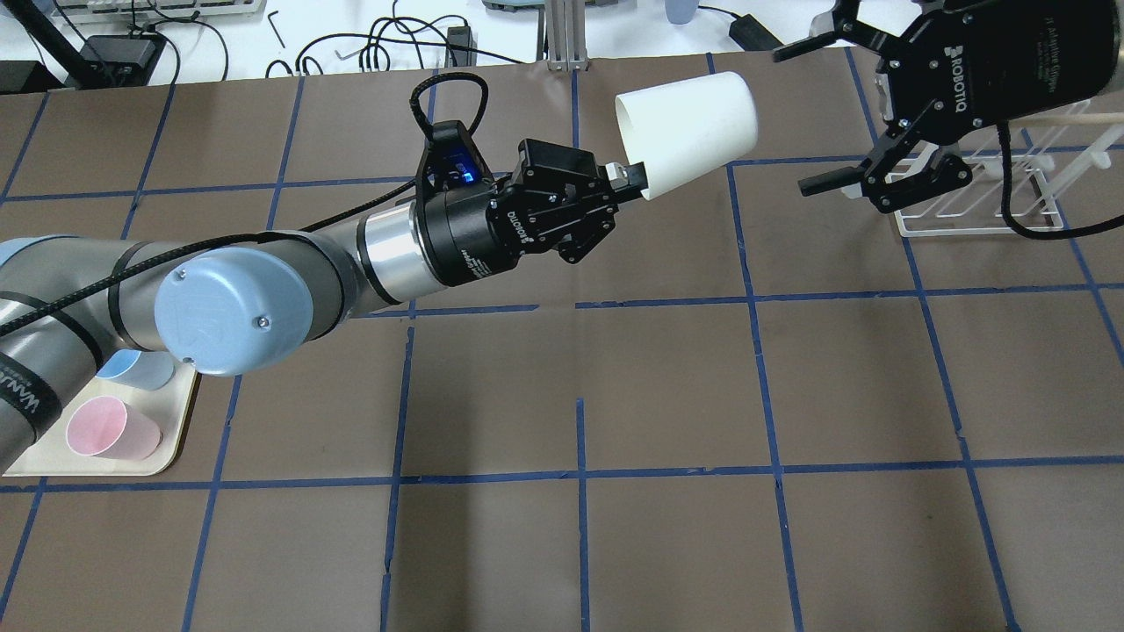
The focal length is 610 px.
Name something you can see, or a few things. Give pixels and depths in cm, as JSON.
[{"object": "blue cup on desk", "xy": [679, 11], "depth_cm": 118.0}, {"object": "black power adapter", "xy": [752, 35], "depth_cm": 115.2}, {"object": "aluminium frame post", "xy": [566, 19], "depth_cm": 97.1}]
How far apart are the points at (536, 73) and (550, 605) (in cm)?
84.2
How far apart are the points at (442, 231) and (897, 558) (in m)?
0.655
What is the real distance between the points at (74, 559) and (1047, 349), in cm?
130.0
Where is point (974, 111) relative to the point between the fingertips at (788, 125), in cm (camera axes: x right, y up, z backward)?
10.4, -0.2, 3.6
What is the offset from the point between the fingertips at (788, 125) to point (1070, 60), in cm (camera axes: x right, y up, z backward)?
13.1, 1.3, 7.7
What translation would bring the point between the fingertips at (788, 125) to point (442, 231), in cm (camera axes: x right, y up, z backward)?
-24.5, -6.9, -3.3
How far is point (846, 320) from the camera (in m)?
0.852
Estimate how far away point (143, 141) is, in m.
1.061
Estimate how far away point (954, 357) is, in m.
0.828
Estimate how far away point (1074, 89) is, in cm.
35.8
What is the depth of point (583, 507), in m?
0.768
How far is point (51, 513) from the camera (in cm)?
80.1
